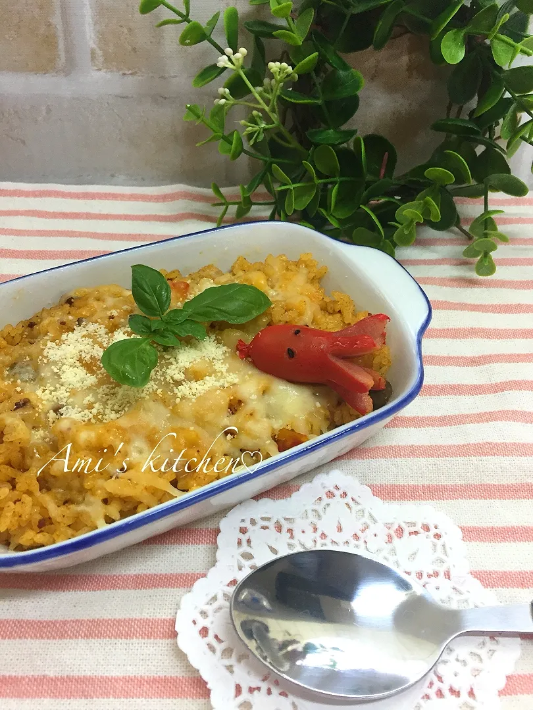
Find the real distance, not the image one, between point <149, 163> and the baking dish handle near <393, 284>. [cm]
19.7

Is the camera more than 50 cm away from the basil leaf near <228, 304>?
No.

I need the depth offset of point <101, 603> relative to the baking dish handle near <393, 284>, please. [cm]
-5.2

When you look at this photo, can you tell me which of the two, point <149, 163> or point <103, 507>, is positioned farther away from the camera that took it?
point <149, 163>

